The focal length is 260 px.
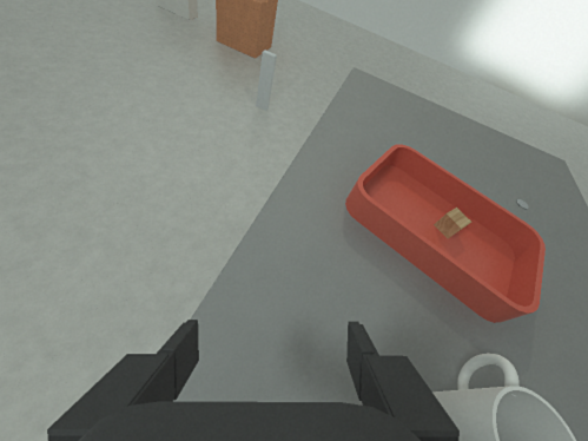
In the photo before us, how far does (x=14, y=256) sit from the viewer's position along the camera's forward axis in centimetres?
108.0

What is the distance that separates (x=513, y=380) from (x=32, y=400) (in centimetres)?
129.6

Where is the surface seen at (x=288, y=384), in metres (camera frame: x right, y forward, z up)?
(-0.006, 0.256, -0.163)

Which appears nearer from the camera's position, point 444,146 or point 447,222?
point 447,222

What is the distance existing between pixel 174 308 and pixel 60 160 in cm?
104.6

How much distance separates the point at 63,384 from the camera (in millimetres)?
888

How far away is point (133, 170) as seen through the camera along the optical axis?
4.802ft

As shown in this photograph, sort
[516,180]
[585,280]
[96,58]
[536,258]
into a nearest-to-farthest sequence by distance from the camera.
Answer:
[536,258]
[585,280]
[516,180]
[96,58]

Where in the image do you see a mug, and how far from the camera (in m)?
(514, 413), 0.228 m

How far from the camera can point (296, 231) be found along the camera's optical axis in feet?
1.197

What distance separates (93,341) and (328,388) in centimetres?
109.7

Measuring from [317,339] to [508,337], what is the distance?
270 mm

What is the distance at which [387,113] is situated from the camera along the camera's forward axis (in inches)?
24.74

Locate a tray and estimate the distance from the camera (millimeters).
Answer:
(475,247), 427 millimeters

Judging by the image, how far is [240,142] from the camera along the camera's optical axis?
5.931 ft

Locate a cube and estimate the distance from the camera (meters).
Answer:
(451, 223), 0.408 meters

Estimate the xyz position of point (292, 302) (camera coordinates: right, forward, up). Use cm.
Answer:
(-0.1, 30.5, -9.7)

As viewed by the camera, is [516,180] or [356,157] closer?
[356,157]

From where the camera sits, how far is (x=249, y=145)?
180.6 cm

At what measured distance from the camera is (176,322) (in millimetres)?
1074
